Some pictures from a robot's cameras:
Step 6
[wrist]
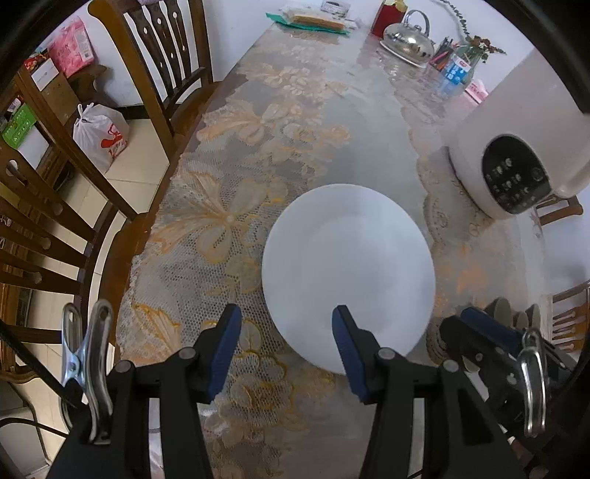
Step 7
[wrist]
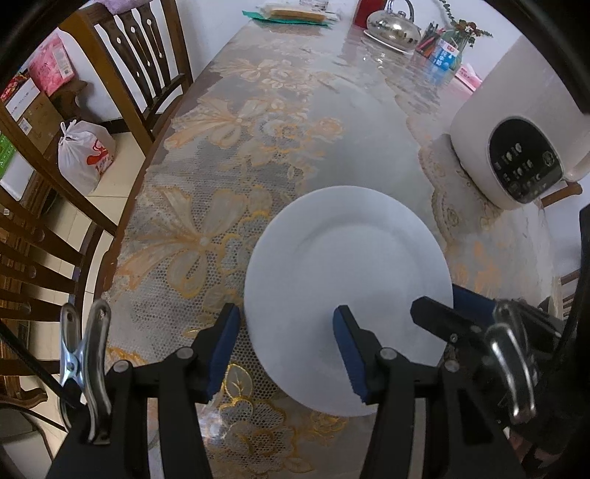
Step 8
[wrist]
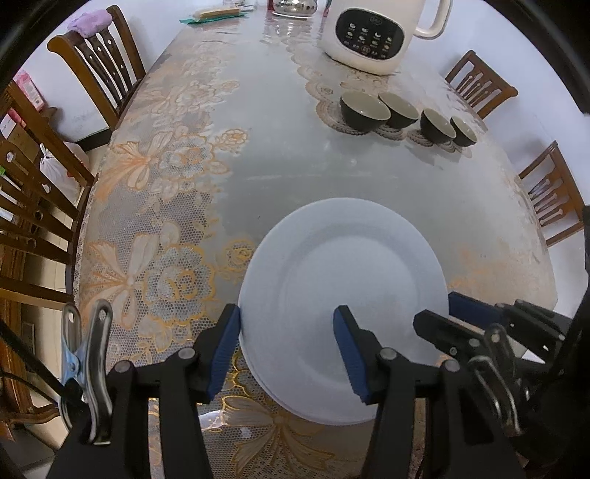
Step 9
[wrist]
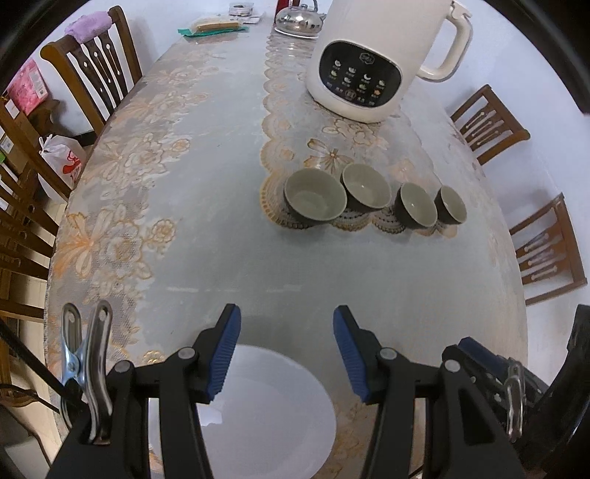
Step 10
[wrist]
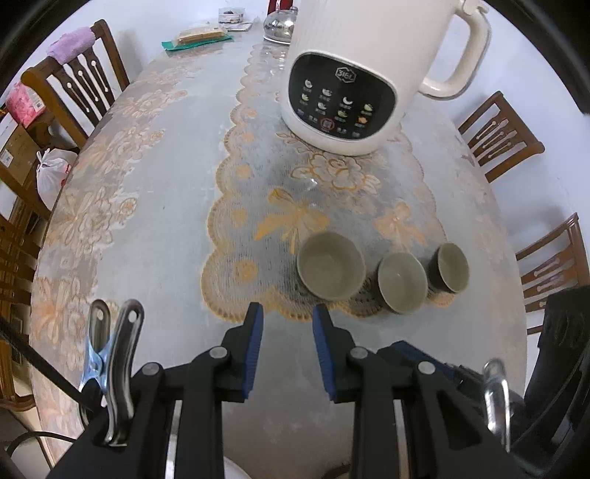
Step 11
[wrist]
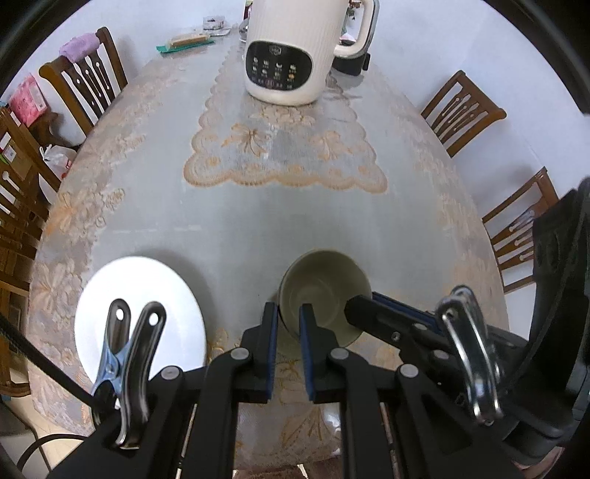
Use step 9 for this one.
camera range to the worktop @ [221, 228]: 0.21 m
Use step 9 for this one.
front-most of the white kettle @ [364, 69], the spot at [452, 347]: the spot at [452, 347]
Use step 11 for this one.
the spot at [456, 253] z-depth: 0.29 m
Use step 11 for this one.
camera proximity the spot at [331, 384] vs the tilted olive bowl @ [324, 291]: the spot at [331, 384]
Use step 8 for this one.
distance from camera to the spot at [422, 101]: 0.30 m
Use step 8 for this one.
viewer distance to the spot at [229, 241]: 0.16 m
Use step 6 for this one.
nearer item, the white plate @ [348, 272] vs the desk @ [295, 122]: the white plate
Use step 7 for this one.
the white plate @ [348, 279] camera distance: 0.14 m
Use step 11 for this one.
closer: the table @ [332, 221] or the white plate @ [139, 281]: the white plate
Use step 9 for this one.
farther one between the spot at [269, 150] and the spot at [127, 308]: the spot at [269, 150]
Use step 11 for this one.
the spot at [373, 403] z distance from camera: 0.05 m
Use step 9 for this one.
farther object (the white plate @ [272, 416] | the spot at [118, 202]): the spot at [118, 202]
